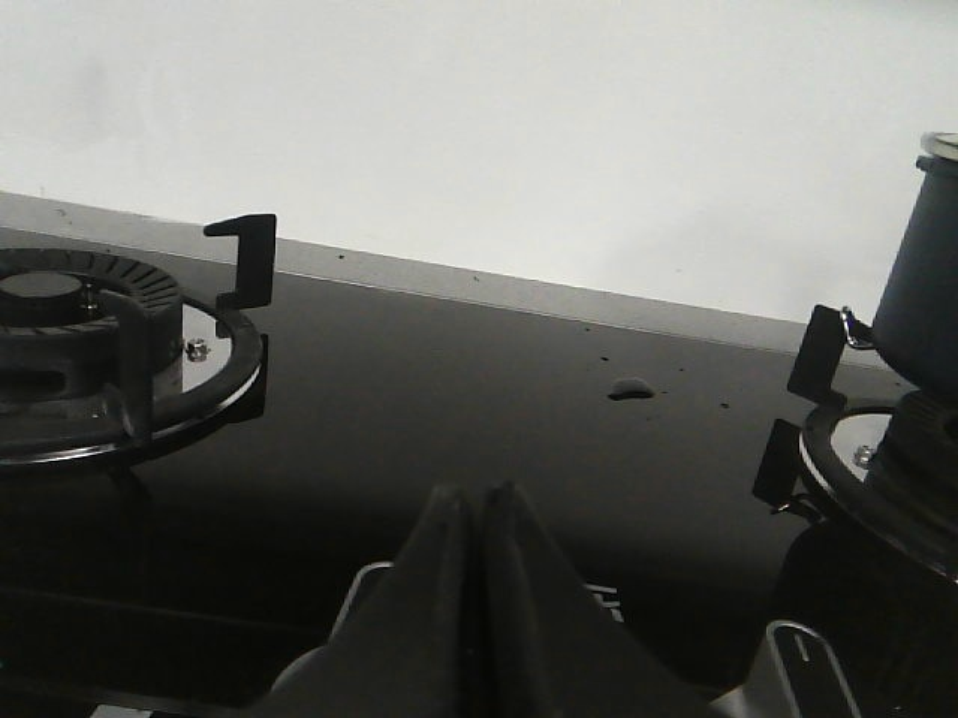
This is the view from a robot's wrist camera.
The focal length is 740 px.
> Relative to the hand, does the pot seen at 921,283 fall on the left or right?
Right.
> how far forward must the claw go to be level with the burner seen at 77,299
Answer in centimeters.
About 20.7 centimeters.
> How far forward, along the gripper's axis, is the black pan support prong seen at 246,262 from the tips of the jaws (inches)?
About 10.9 inches.
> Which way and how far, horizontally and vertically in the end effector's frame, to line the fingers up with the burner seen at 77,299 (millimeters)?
169 millimeters left / 28 millimeters down.
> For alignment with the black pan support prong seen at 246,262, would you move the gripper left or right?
Left.
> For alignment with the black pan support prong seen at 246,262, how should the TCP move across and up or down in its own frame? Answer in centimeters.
11.7 centimeters left / 3.0 centimeters down.
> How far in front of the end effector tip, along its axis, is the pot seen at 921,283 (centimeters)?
About 18.3 centimeters.
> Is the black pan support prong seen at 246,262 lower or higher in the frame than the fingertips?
Higher.
